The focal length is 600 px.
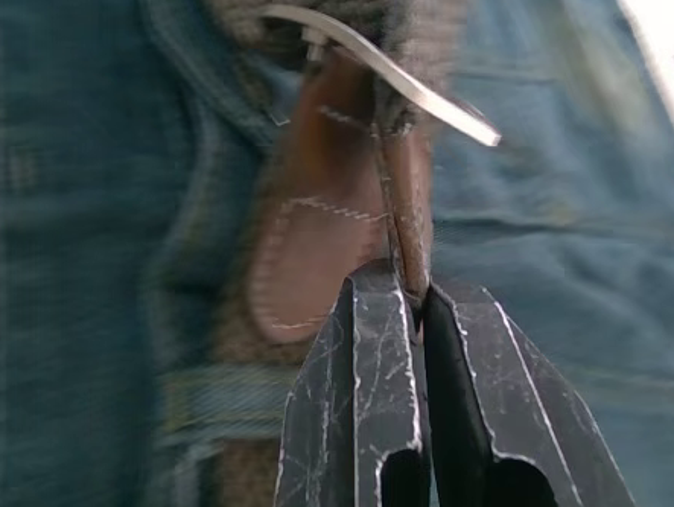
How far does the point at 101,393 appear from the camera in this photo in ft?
0.352

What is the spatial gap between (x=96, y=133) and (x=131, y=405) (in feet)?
0.184

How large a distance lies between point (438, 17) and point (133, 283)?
0.252 ft

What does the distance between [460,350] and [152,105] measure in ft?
0.322

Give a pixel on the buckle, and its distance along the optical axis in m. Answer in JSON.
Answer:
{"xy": [387, 67], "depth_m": 0.091}

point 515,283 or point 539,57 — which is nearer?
point 515,283

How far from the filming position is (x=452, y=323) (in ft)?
0.251

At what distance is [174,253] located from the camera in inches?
4.97

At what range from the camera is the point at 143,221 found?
12.4cm

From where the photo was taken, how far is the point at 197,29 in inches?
5.82

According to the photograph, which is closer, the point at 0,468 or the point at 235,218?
the point at 0,468

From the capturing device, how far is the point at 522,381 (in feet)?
0.223

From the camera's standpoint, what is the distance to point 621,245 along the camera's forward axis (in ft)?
0.940

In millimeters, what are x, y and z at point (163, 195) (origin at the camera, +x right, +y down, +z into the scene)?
(-37, -12, 129)

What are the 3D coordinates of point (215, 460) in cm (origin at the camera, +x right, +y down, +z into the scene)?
(-2.2, 3.7, 11.0)

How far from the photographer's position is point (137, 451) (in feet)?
0.349
